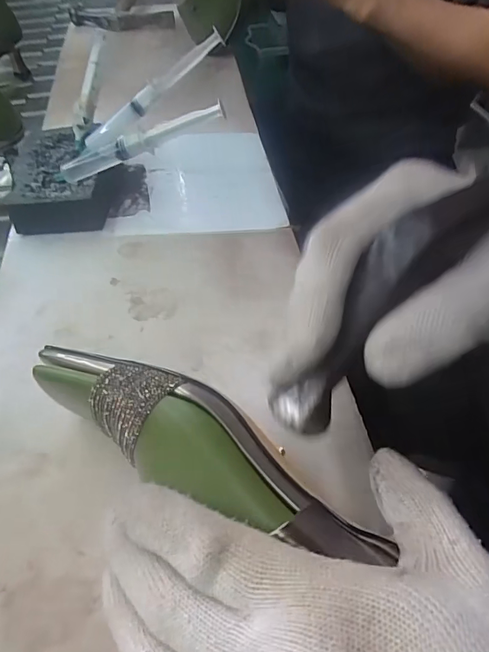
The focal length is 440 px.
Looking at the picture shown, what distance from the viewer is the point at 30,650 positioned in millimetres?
196

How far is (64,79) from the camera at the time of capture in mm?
625

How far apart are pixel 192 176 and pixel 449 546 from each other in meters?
0.391

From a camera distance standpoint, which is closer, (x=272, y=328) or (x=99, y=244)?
(x=272, y=328)

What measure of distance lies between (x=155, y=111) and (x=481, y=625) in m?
0.404

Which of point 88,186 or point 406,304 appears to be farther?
point 88,186

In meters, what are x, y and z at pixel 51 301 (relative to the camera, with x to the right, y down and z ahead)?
(-0.149, -0.019, 0.333)

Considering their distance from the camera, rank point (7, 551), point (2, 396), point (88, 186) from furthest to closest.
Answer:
point (88, 186) → point (2, 396) → point (7, 551)

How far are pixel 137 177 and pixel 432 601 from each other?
0.419 m

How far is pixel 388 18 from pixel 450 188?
516 millimetres

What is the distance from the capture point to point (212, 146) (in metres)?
0.467

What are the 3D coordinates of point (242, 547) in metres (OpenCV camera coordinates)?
(-0.001, 0.078, 0.153)

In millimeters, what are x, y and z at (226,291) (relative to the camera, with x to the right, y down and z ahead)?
(-14, -27, 340)

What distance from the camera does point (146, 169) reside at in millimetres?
443

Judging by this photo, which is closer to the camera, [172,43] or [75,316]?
[75,316]

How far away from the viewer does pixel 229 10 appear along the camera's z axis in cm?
64.5

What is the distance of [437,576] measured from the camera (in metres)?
0.149

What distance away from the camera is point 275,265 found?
35.5 cm

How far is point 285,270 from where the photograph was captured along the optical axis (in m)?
0.350

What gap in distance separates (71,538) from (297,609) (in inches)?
5.62

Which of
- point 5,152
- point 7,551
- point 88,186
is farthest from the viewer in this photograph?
point 5,152

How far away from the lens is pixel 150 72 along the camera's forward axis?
70.8 cm

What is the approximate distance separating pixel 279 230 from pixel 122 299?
14.9 cm
